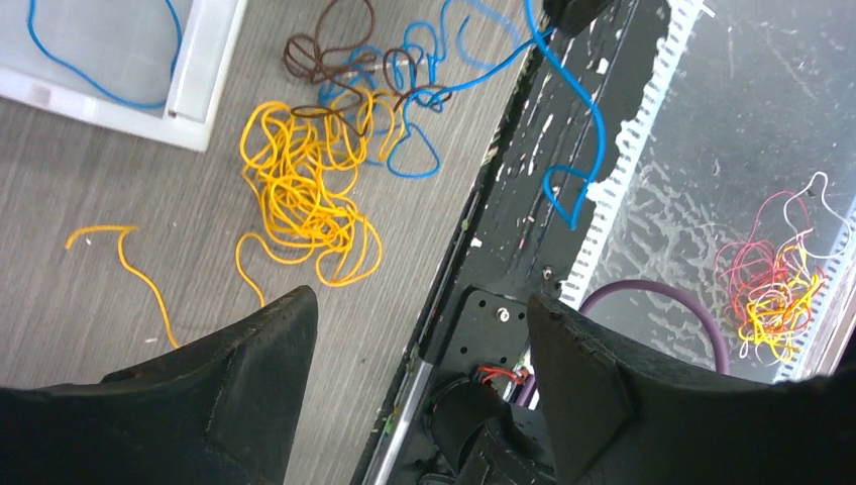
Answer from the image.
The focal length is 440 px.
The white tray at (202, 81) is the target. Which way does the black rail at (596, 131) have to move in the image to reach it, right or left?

Left

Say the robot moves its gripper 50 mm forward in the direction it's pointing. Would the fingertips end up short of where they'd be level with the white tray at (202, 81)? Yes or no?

Yes

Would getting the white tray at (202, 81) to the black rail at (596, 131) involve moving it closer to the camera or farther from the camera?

Farther

